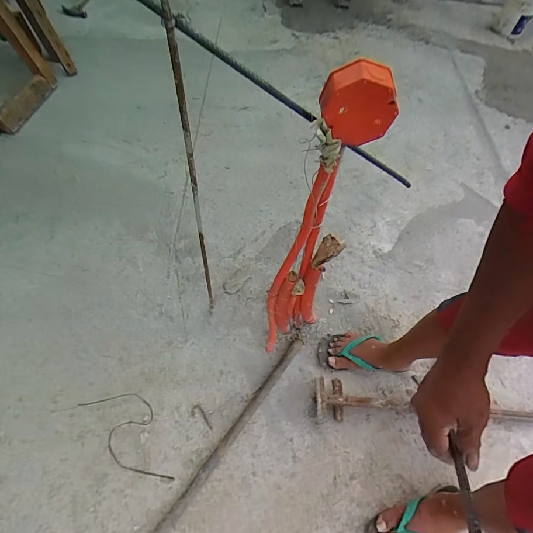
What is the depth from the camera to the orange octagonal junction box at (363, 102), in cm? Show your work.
Edge pixels: (358, 58), (358, 145)
Real size parallel to the image plane: about 12.0 cm
Apparent size = 145 - 58 = 87 px
Focal length: about 360 px
Depth = focal length * real size / apparent size = 360 * 12.0 / 87 = 49.7 cm
